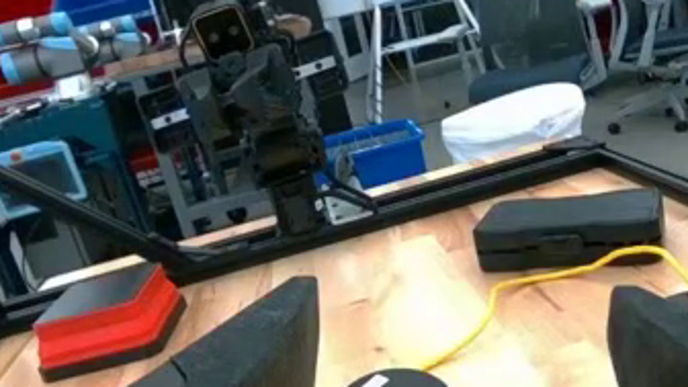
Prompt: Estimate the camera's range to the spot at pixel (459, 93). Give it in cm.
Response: 459.0cm

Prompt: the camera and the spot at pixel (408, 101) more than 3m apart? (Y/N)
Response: Y

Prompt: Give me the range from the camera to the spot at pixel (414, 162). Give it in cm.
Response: 215.9cm

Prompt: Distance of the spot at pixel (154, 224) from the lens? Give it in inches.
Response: 109.7in

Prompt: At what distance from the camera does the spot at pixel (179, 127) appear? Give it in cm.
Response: 62.1cm

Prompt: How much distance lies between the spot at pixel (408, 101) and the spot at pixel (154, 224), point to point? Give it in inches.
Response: 94.5in

